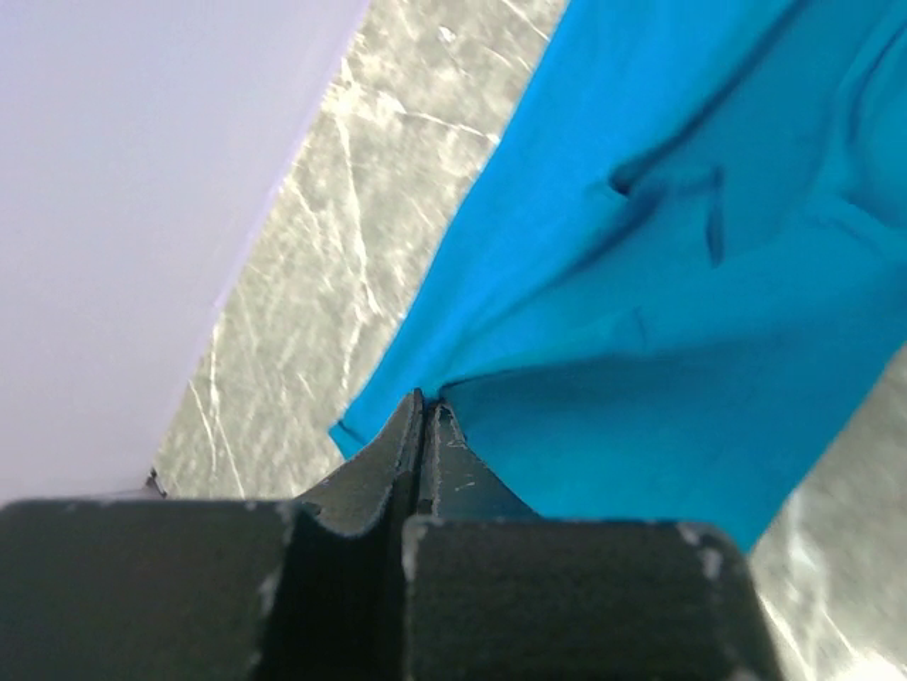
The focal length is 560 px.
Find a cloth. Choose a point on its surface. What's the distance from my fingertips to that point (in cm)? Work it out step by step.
Where the fingertips would meet: pixel (429, 410), depth ≈ 14.9 cm
Cloth: pixel (659, 308), depth ≈ 27.0 cm
Forward = object depth - fingertip depth = 27.0 - 14.9 = 12.1 cm
Right of the fingertips ≈ 10.7 cm
Down from the fingertips ≈ -3.5 cm
Total distance = √(forward² + right² + down²) = √(12.1² + 10.7² + (-3.5)²) = 16.5 cm
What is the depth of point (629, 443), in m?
0.27
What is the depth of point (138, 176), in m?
0.40
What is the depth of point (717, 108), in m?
0.27
